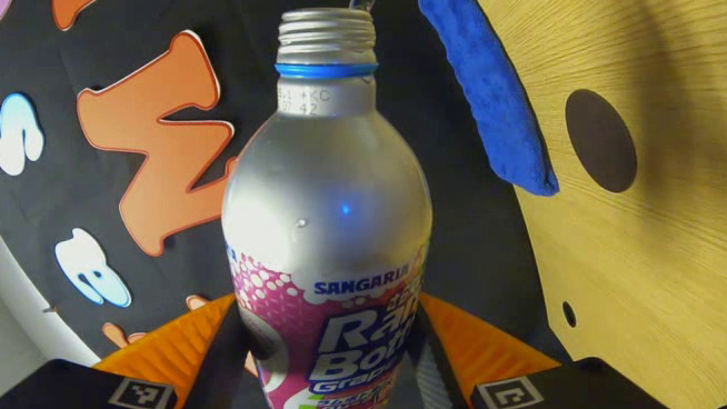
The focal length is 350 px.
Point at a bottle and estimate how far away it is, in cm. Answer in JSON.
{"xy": [328, 192], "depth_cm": 8.3}
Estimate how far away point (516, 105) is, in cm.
34.1
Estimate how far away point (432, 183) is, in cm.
53.3
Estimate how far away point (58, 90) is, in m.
0.625
